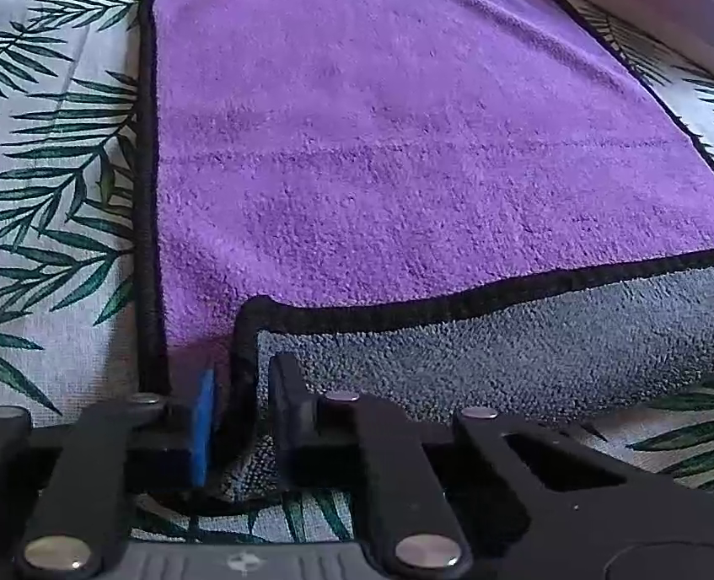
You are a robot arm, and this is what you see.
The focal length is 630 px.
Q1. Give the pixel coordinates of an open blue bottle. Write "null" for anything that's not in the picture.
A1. null

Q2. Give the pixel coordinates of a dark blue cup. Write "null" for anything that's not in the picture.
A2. null

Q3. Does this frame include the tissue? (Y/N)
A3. N

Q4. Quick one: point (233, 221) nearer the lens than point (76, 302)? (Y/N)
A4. N

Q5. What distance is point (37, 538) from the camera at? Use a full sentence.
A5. The camera sees point (37, 538) at a depth of 6 cm.

